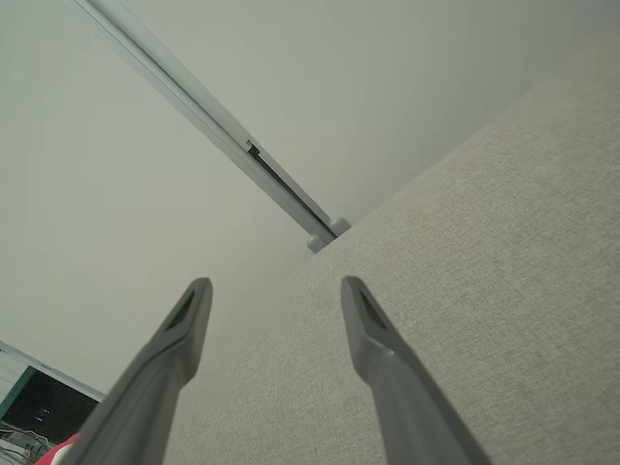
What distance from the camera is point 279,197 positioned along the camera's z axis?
0.709 m

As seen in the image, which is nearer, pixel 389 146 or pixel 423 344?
pixel 423 344

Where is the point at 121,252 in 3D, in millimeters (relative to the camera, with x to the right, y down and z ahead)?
(-471, 50, 751)

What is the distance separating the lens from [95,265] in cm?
76.4

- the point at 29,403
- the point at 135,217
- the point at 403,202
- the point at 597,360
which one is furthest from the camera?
the point at 29,403

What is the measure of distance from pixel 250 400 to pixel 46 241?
2.427ft

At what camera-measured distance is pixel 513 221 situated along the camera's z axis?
0.782ft

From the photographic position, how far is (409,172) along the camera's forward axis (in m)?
0.695

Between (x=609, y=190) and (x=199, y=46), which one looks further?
(x=199, y=46)

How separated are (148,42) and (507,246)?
2.101ft

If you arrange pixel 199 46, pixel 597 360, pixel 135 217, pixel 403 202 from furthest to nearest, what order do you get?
pixel 135 217
pixel 199 46
pixel 403 202
pixel 597 360

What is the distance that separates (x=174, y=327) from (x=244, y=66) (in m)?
0.604

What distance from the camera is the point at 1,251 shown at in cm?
71.3

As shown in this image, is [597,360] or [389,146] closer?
[597,360]

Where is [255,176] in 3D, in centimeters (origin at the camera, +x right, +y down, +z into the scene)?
(-11.8, -12.0, 68.1)

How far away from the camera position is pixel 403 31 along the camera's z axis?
566 millimetres

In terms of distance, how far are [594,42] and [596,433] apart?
36.9 cm

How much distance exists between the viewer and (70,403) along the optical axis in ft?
4.689

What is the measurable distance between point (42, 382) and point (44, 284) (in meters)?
1.028

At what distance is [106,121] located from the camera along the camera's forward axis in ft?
1.972

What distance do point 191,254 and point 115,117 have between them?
0.347 m

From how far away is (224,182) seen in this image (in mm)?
686

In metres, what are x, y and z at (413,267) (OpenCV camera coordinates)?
(0.084, 0.029, 0.277)
